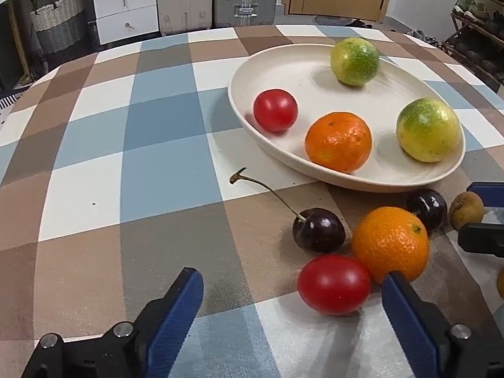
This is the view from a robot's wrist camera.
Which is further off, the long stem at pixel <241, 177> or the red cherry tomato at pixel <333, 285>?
the long stem
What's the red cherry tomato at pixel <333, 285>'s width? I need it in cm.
4.5 centimetres
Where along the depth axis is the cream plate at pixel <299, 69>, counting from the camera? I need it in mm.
353 millimetres
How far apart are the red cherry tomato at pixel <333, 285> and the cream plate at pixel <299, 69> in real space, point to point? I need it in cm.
29.7 centimetres
